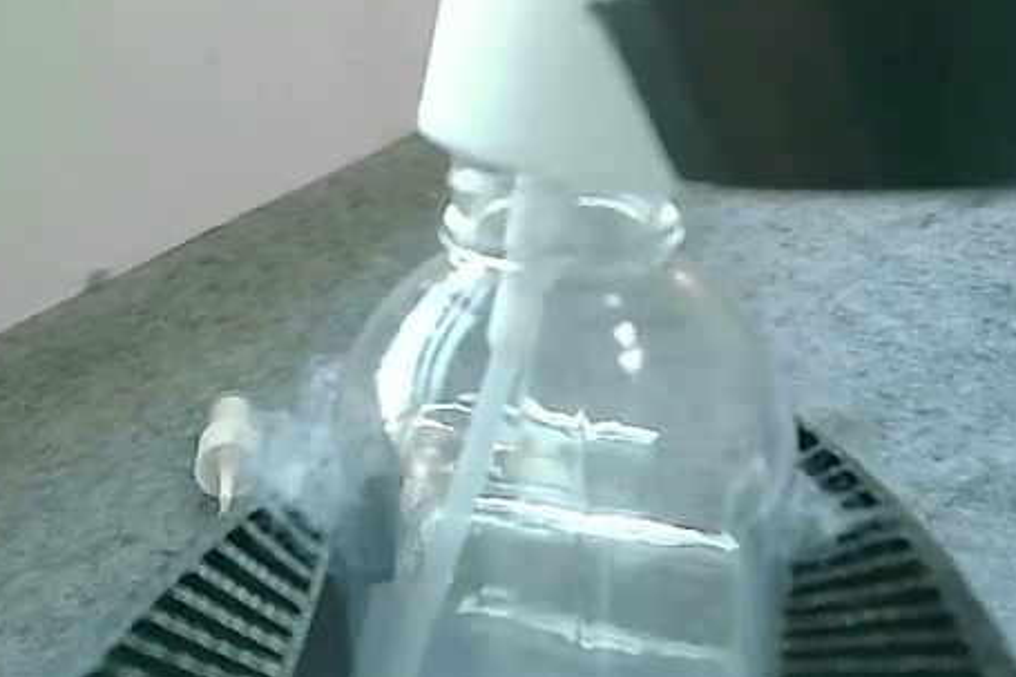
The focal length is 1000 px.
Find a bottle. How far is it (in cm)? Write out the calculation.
Pixel: (592, 649)
Edges: (360, 499), (784, 499)
Size in the image = 784 - 360 = 424 px
Physical size ≈ 4.4 cm
Distance from the camera = focal length * physical size / size in the image = 1000 * 4.4 / 424 = 10.4 cm
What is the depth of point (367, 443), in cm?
11.0
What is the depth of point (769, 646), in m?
0.097
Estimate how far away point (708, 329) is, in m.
0.104
